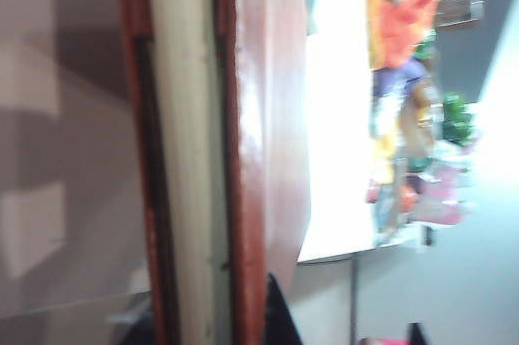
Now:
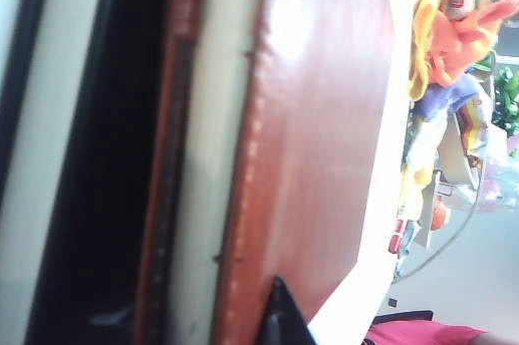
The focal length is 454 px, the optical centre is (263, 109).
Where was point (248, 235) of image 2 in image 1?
moved
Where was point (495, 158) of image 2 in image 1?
[450, 161]
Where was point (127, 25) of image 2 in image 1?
out of view
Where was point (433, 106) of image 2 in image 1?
[388, 83]
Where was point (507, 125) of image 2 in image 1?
[458, 143]
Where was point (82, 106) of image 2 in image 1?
out of view
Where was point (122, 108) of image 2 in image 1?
out of view
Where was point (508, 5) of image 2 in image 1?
out of view
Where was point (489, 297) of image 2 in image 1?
out of view
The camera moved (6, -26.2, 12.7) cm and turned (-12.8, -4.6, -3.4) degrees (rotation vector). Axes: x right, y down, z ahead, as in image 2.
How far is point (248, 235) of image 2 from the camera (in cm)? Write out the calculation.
Same point in image 1: it moved, so can't triangulate
Depth ≈ 7.9 cm
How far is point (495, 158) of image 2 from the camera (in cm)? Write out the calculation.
Same point in image 1: (450, 161)
Lens distortion: small
With the camera's turn undone = (450, 161) rotated by (12.8, 4.6, 3.4) degrees = (493, 72)
Disparity in y = 72 − 158 = -86 px
Pixels from centre = 72 − 109 = -37 px
Depth = (focal length × move down − pixels from centre × move ahead) ÷ disparity = (454 × (-26.2) − (-37) × 12.7) ÷ (-86) = (-11894.8 − (-469.9)) ÷ (-86) = -11424.9 ÷ (-86) = 132.8 cm
